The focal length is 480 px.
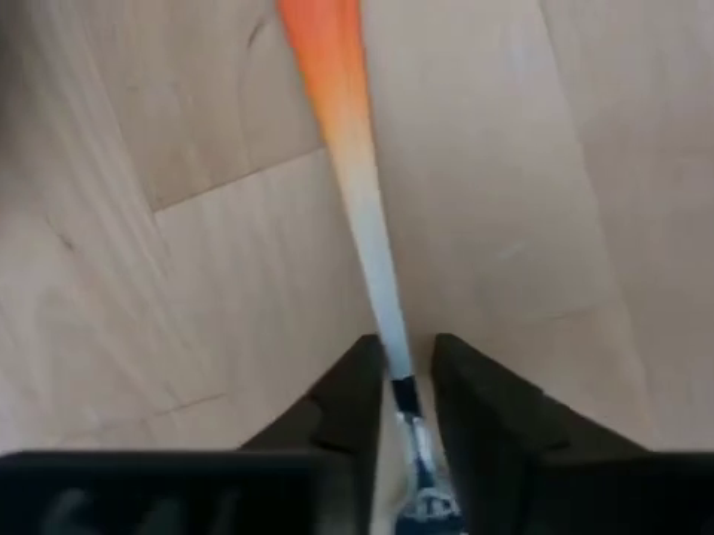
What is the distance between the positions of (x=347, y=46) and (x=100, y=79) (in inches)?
2.22

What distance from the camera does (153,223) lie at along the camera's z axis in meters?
0.109

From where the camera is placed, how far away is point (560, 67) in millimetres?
95

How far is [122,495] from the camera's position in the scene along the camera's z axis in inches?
1.39

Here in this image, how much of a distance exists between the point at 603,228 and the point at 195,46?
0.093 m

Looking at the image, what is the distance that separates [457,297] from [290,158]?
4.6cm

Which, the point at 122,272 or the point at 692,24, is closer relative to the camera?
the point at 692,24

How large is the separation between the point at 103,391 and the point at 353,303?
6.6 cm

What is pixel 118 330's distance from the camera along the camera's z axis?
11.3cm

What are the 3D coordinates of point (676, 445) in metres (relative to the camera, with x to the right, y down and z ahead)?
(0.069, 0.038, 0.102)

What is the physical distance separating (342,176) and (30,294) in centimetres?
8.2

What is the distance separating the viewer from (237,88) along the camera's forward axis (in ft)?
0.329

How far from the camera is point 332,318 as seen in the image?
4.14 inches

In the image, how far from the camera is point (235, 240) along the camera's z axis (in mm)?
106

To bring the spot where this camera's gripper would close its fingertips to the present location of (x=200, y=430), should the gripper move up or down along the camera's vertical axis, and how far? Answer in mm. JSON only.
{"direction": "down", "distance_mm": 20}

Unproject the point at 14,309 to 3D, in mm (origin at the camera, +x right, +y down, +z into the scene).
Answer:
(-84, 10, 116)

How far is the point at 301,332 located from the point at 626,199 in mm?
74

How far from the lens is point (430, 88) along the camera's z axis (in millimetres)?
98

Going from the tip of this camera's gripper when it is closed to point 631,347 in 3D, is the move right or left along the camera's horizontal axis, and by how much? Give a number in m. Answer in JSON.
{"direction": "right", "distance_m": 0.047}

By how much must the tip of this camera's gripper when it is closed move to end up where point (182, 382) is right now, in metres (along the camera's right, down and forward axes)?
(-0.052, 0.008, 0.004)

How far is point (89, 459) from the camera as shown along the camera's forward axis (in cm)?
3.5

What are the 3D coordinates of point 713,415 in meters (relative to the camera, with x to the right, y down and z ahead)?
(0.075, 0.031, 0.100)

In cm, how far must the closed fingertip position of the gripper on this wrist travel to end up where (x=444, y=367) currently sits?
1.8
